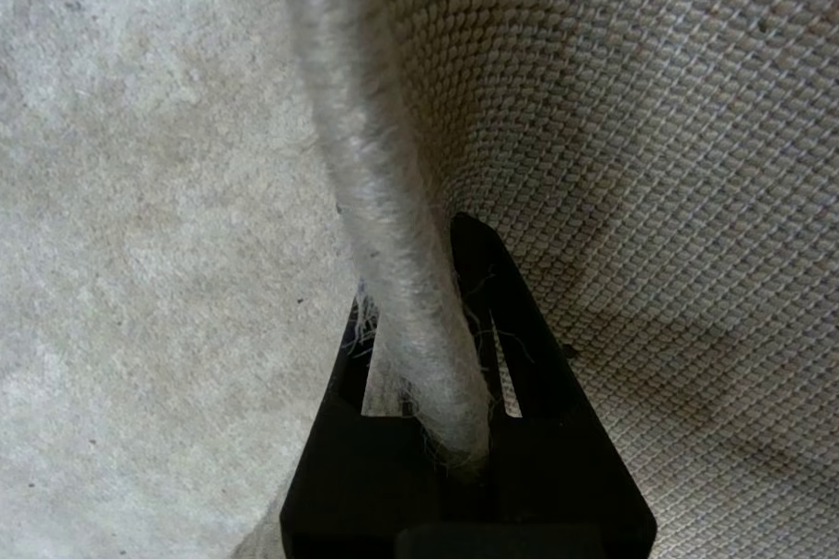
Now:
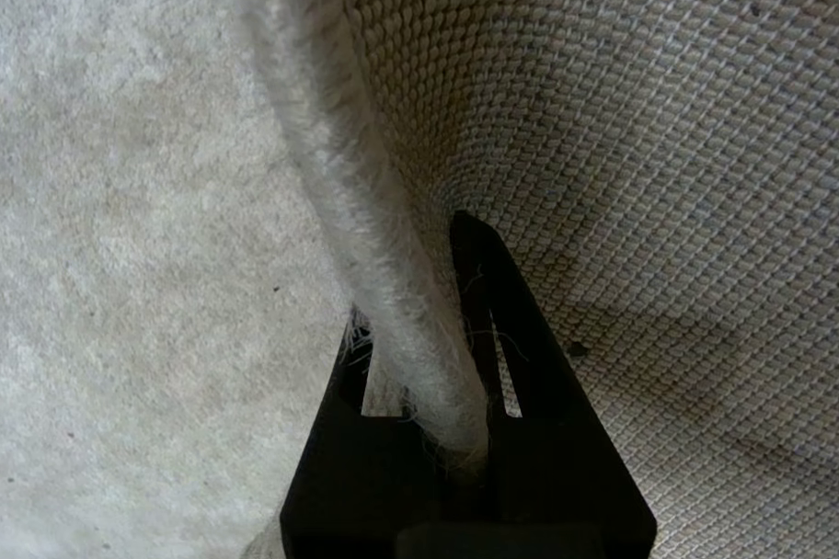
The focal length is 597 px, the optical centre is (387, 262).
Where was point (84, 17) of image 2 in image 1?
[125, 41]
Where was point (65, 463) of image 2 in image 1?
[86, 470]
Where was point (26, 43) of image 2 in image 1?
[68, 65]
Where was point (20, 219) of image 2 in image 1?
[54, 231]
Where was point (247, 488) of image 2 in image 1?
[265, 496]
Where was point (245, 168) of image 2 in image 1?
[273, 185]
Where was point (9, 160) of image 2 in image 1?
[46, 175]
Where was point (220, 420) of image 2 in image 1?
[240, 428]
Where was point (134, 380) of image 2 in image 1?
[158, 388]
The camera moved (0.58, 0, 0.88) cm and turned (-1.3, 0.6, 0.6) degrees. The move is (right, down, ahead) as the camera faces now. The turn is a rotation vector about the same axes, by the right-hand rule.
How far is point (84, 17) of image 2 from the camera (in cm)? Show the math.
Match in image 1: (125, 41)
Lens distortion: small
Without the rotation = (125, 41) rotated by (1.3, -0.6, -0.6) degrees = (113, 27)
Shift in x = 113 − 84 = 29 px
Pixels from centre = 113 − 387 = -274 px
Depth = (focal length × move right − pixels from centre × move ahead) / shift = (597 × 0.58 − (-274) × 0.88) / 29 = (346.26 − (-241.12)) / 29 = 587.38 / 29 = 20.3 cm
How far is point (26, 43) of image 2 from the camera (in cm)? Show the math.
Match in image 1: (68, 65)
Lens distortion: small
Without the rotation = (68, 65) rotated by (1.3, -0.6, -0.6) degrees = (55, 52)
Shift in x = 55 − 26 = 29 px
Pixels from centre = 55 − 387 = -332 px
Depth = (focal length × move right − pixels from centre × move ahead) / shift = (597 × 0.58 − (-332) × 0.88) / 29 = (346.26 − (-292.16)) / 29 = 638.42 / 29 = 22.0 cm
